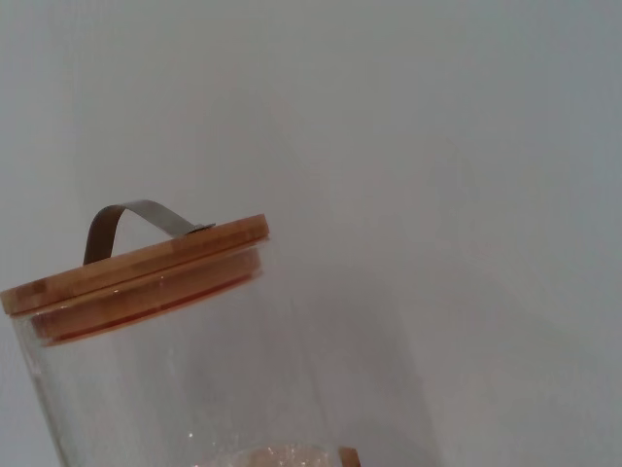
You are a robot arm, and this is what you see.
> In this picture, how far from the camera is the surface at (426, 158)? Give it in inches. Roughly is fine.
16 in
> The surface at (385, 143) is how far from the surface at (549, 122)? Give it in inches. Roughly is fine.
4 in
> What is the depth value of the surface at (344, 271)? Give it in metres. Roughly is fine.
0.45 m
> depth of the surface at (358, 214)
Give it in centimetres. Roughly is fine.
44 cm
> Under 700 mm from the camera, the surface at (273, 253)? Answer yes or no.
Yes
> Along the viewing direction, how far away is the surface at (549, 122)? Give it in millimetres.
392 mm
